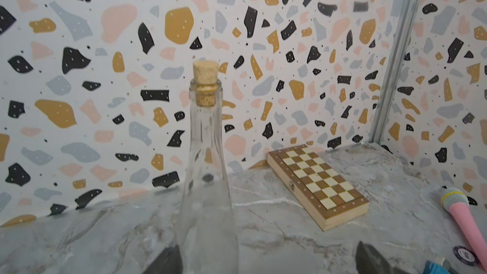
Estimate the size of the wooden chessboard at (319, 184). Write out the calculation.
True size ≈ 23.4 cm
Endpoints: (288, 147), (349, 220)
Apparent size = √((349 - 288)² + (220 - 147)²) = 95 px
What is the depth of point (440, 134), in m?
0.718
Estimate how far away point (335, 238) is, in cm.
49.8
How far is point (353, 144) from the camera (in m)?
0.871
